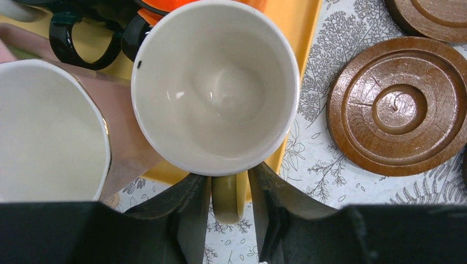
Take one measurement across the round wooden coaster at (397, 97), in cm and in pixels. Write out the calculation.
True span ≈ 10.8 cm
Edge pixels: (396, 38), (396, 175)
Span in pixels = 175 − 38 = 137 px
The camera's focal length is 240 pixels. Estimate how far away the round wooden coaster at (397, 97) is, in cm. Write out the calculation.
Distance from the camera = focal length × true span ÷ span in pixels = 240 × 10.8 ÷ 137 = 18.9 cm
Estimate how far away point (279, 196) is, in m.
0.08
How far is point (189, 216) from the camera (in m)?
0.07
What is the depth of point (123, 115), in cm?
12.7
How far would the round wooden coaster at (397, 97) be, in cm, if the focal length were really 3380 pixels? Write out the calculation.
Distance from the camera = focal length × true span ÷ span in pixels = 3380 × 10.8 ÷ 137 = 266.5 cm
